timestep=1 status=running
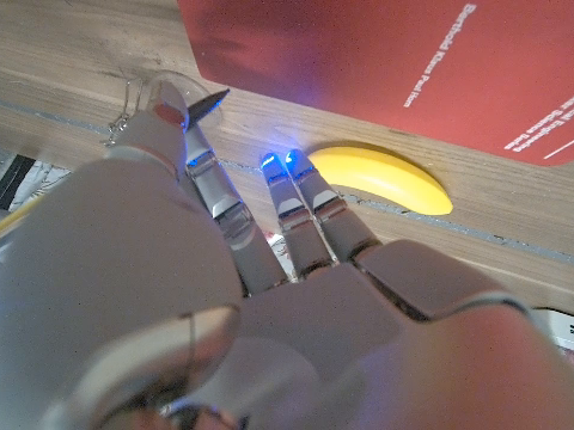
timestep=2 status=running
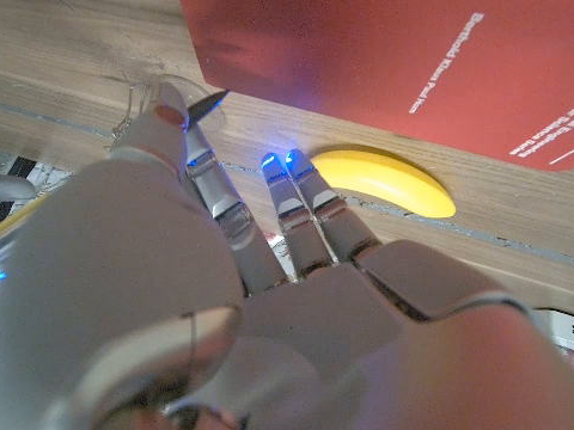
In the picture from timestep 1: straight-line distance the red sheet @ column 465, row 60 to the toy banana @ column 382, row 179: 12.9 cm
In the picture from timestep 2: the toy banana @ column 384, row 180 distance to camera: 24.8 cm
